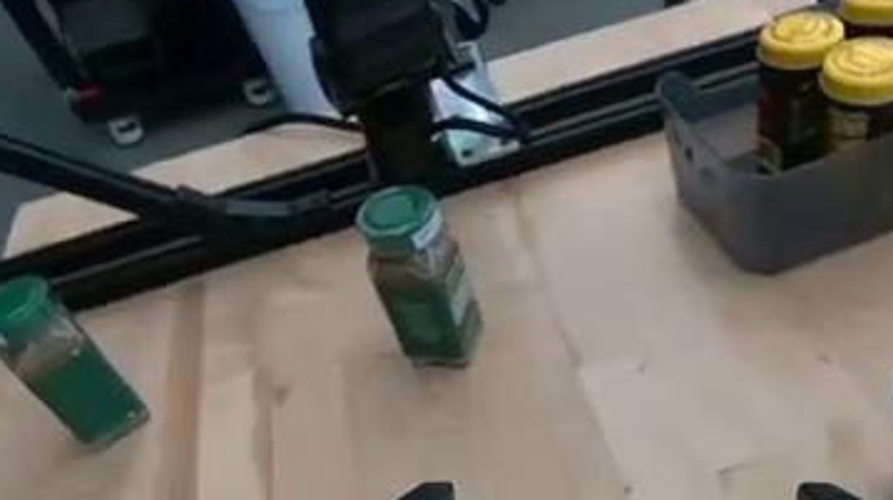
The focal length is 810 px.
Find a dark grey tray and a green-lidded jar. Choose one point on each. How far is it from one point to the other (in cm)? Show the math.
Dark grey tray: at (789, 217), depth: about 46.7 cm
Green-lidded jar: at (23, 322), depth: about 43.8 cm
Gap across the image: about 43.2 cm
Depth gap = 46.7 - 43.8 = 2.9 cm
Total distance = sqrt(gap across the image^2 + depth gap^2) = sqrt(43.2^2 + 2.9^2) = 43.3 cm
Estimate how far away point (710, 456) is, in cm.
42.5
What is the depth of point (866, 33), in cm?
48.0
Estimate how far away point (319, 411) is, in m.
0.50
